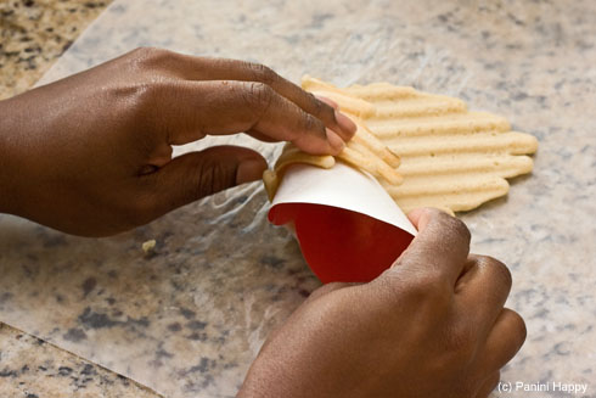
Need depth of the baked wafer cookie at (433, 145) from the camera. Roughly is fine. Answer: 23 in.
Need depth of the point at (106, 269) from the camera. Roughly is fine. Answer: 21 in.
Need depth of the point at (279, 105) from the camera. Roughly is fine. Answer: 20 in.
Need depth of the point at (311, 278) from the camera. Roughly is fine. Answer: 21 in.
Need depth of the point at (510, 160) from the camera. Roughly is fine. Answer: 22 in.
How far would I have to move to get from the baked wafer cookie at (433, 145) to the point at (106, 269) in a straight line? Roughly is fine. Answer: 6 in.
